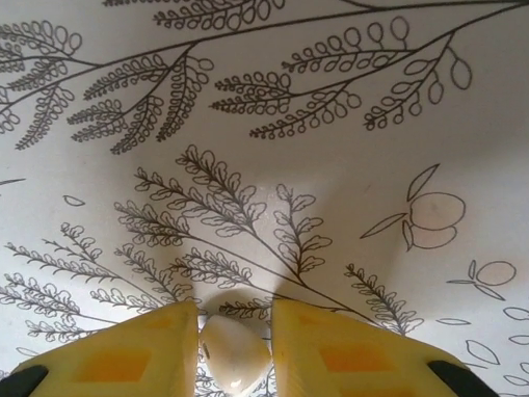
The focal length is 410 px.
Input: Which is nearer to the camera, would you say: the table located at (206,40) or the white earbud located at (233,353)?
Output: The table
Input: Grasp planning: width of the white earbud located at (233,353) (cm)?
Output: 1.7 cm
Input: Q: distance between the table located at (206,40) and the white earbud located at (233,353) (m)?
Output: 0.067 m
